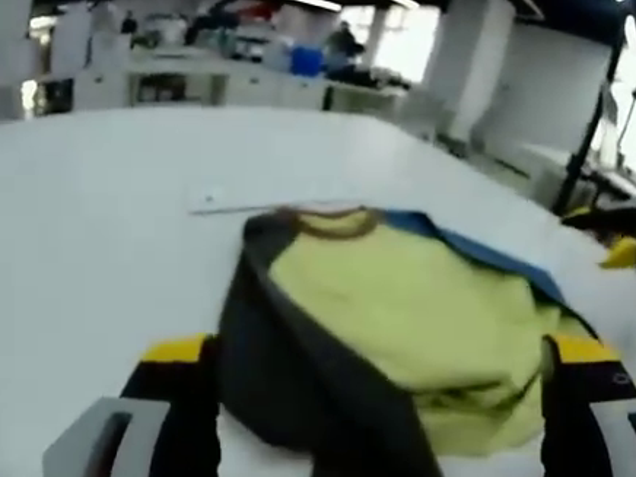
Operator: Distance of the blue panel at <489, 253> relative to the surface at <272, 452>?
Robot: approx. 35.9 centimetres
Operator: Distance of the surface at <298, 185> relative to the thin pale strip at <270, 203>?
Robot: approx. 8.0 centimetres
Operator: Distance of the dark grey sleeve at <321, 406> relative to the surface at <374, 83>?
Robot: approx. 274.8 centimetres
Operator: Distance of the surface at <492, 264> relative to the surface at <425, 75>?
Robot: approx. 445.5 centimetres
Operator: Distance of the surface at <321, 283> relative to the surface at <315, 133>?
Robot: approx. 56.7 centimetres
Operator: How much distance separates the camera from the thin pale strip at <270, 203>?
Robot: approx. 41.4 centimetres
